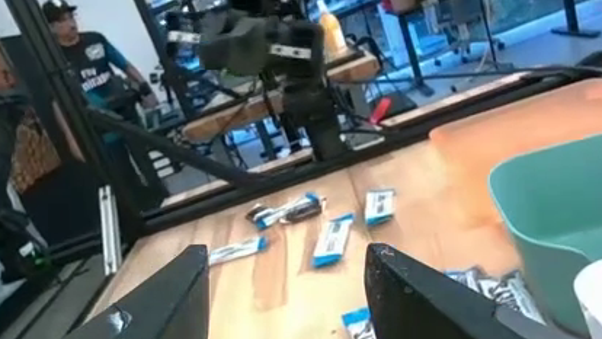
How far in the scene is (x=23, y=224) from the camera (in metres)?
0.79

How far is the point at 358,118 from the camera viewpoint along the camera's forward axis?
2.699 ft

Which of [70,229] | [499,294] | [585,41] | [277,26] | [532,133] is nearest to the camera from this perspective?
[499,294]

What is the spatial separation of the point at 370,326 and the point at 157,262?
1.296 feet

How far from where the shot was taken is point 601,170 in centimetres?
38.7

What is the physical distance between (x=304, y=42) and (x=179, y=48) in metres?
0.15

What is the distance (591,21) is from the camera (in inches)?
153.50

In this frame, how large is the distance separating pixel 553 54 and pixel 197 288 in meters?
3.91

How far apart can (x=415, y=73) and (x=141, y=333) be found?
406.7 centimetres

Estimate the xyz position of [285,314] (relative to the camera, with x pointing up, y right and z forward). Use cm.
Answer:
(-13.6, -1.5, 44.1)

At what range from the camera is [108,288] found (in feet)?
2.10

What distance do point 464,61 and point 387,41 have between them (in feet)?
2.05

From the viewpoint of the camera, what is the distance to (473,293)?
8.4 cm

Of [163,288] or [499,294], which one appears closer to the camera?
[163,288]

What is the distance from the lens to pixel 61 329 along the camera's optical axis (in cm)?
60.7

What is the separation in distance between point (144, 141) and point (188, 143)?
1112 millimetres

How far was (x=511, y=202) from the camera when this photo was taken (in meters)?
0.39

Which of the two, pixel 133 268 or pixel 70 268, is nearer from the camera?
pixel 133 268

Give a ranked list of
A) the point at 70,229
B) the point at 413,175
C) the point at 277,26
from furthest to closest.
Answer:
the point at 70,229 > the point at 413,175 > the point at 277,26

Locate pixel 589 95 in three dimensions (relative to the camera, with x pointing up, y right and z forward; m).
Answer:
(0.078, 0.306, 0.541)

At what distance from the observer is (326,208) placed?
0.64 metres

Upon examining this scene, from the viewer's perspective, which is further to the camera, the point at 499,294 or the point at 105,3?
the point at 105,3

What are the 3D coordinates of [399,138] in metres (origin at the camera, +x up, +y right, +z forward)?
(0.046, 0.150, 0.760)
